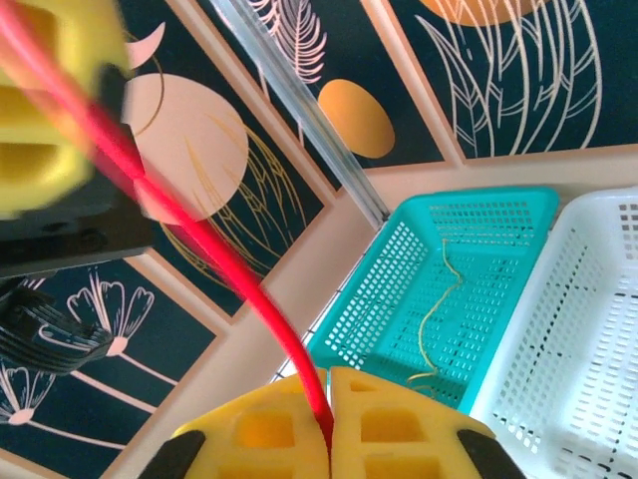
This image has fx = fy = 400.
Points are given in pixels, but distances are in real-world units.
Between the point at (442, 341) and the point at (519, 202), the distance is 23 cm.
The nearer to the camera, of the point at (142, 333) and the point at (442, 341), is the point at (442, 341).
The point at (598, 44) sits 42 cm from the camera.
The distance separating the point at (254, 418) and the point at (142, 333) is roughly 67 cm.
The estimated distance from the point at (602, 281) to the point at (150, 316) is 67 cm.
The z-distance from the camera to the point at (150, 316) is 67 cm.
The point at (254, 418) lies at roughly 7 cm from the camera.
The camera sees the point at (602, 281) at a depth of 48 cm.
